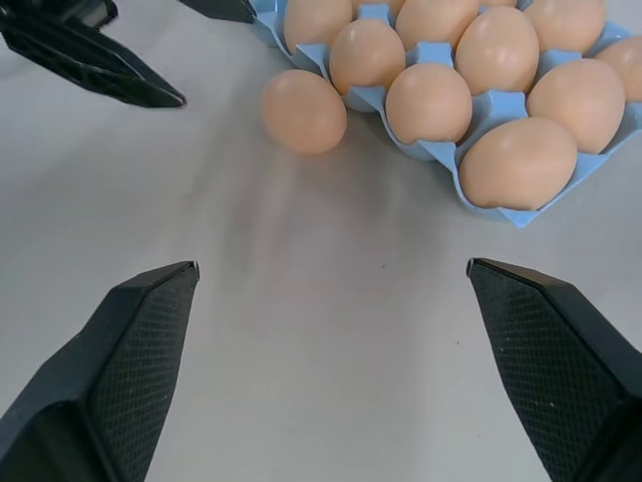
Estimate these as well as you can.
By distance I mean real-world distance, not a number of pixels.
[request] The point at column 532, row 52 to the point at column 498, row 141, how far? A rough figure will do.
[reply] The distance from the point at column 532, row 52 to the point at column 498, row 141 is 0.06 m.
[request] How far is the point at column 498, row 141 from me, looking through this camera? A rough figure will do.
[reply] From the lens, the point at column 498, row 141 is about 0.18 m away.
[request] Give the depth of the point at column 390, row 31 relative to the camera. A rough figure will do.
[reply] The photo places the point at column 390, row 31 at a depth of 0.20 m.
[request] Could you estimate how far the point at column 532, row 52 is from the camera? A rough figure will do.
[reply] The camera is separated from the point at column 532, row 52 by 0.20 m.
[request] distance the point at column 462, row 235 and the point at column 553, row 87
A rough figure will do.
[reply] The distance from the point at column 462, row 235 to the point at column 553, row 87 is 0.08 m.
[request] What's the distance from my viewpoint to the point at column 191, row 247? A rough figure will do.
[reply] The point at column 191, row 247 appears at a camera distance of 0.19 m.
